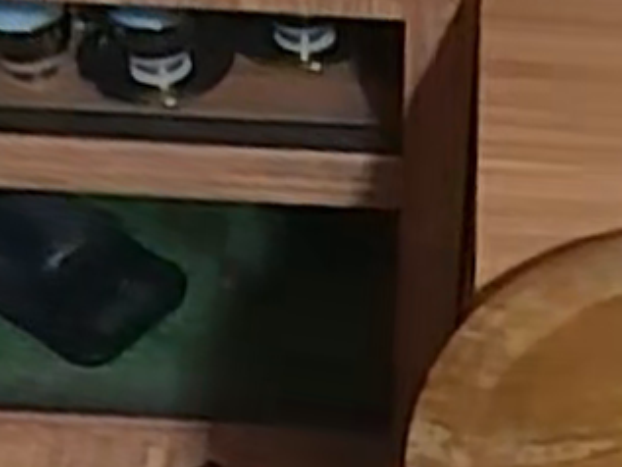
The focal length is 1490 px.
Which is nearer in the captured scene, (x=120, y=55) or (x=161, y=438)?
(x=120, y=55)

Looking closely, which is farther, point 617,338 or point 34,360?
point 34,360

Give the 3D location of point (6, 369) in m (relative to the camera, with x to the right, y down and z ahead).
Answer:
(-0.249, 0.114, 1.262)

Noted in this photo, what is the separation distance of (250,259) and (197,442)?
7.33 inches

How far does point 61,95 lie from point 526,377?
556 millimetres

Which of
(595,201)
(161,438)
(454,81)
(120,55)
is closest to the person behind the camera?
(595,201)

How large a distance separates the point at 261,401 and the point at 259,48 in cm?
29.2

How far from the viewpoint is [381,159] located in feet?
3.26

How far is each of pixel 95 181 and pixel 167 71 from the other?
0.360 ft

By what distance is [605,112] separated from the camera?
75.9 centimetres

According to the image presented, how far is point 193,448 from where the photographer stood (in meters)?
1.19

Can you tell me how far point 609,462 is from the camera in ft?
1.94

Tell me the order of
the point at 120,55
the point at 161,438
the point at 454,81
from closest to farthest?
the point at 454,81 < the point at 120,55 < the point at 161,438

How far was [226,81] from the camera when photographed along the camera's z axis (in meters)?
1.06

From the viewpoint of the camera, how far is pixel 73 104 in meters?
1.09

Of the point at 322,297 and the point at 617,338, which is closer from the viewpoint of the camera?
the point at 617,338

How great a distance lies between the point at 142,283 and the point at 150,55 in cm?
24.9

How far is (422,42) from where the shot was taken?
2.968 feet

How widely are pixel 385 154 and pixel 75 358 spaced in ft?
1.29

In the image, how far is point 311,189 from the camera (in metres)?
1.01

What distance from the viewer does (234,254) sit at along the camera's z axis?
4.268 ft

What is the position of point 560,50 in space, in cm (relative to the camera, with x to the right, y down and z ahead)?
(13.5, -9.9, 80.4)

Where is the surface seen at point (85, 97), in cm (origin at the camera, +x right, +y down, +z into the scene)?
(-15.7, -9.5, 108.9)
